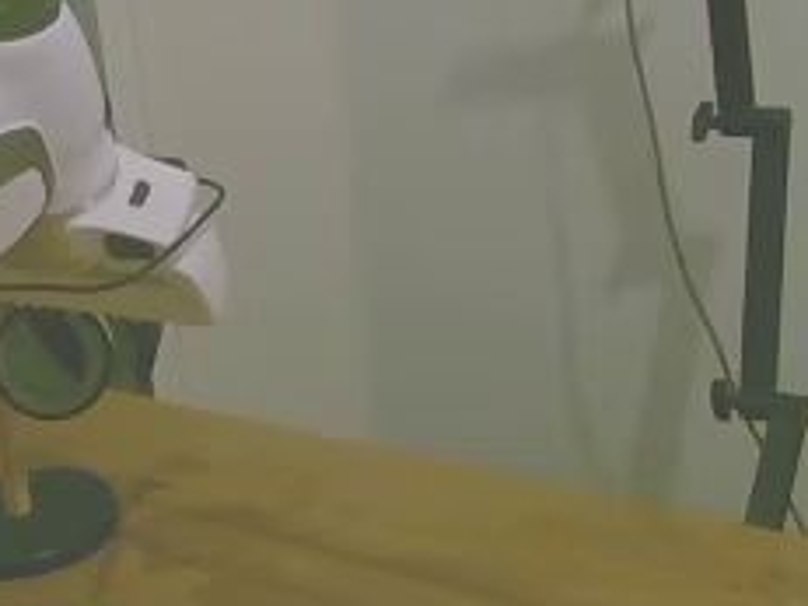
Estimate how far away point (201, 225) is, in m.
0.88
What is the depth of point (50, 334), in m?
0.98
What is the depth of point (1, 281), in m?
0.94
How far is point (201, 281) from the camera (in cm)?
87.3
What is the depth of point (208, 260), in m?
0.88
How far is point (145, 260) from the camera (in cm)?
85.5
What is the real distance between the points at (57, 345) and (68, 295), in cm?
7.4
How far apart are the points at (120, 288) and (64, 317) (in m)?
0.09
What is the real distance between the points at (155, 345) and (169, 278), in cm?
8.5
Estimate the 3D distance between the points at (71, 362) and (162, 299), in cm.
13.6
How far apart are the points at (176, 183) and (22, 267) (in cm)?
12.9
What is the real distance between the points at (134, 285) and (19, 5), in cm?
21.9
